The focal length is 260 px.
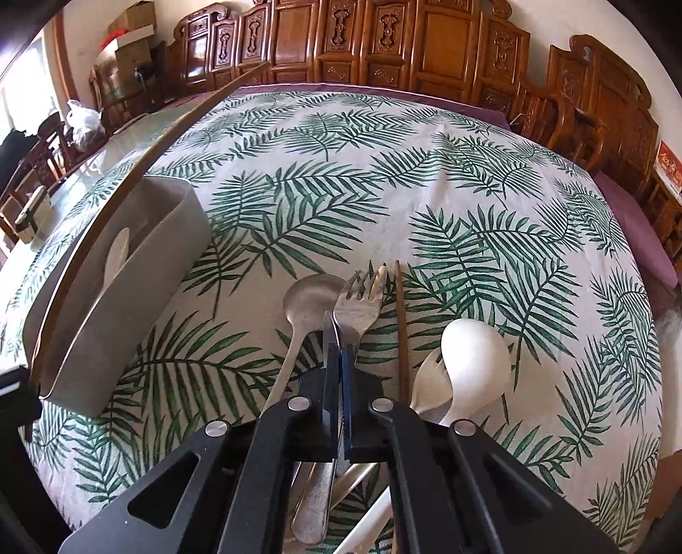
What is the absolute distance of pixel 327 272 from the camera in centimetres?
18.5

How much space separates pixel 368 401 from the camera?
8.4 cm

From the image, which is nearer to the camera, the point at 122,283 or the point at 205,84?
the point at 122,283

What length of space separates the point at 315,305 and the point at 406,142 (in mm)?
266

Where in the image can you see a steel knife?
[330, 337]

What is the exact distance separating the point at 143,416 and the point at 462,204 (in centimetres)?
32.1

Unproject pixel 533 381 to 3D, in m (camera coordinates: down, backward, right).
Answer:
(0.063, -0.134, 0.131)

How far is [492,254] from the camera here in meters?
0.191

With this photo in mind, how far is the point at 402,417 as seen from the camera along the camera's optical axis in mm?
72

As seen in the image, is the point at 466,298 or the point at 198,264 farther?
the point at 198,264

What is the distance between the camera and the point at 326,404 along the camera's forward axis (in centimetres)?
8.1

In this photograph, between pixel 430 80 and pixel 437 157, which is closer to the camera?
pixel 437 157

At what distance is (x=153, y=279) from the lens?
0.153 metres

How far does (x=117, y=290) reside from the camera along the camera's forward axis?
123 millimetres

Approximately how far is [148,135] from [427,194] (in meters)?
0.655

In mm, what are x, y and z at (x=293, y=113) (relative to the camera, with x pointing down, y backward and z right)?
(-304, -380, -81)

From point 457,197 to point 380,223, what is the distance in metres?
0.096

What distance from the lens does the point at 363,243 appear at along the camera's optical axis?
7.87 inches
